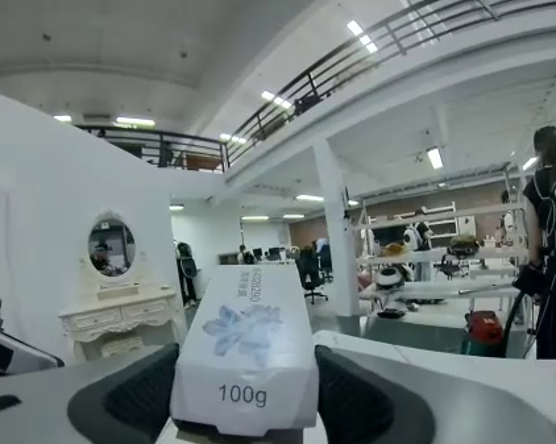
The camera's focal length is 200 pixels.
Work out how far the point at <351, 236> is from the point at <212, 206>. [feet]
Just about 13 feet.

I'd like to know the distance between the point at <331, 314> and the point at <86, 222>. [feet]
10 feet

Along the viewing direction, how far away is the point at <351, 236>? [feet]
Around 8 feet.

Compute the depth of the point at <331, 314> in camera coordinates. [feet]
Estimated at 8 feet.

If I drew a straight line from the point at <336, 274> to the point at <132, 308>, how long would it be? [feet]
They're about 7 feet apart.

What depth does the camera see the point at <212, 206> at? [feet]
I'd estimate 17 feet.

How far away from the viewer does the point at <132, 308> sit? [feet]
Somewhere near 4 feet.

